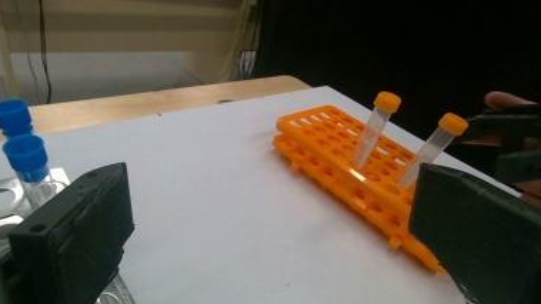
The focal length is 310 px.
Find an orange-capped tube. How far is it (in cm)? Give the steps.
Position in the image: (451, 129)
Endpoints: (398, 178), (460, 117)
Size in the image = sqrt((460 - 398)^2 + (178 - 117)^2) = 87 px
Real size ≈ 8.0 cm
Distance = focal length * real size / size in the image = 310 * 8.0 / 87 = 28.5 cm
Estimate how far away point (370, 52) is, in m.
1.198
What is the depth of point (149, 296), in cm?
22.5
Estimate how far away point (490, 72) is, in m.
0.907
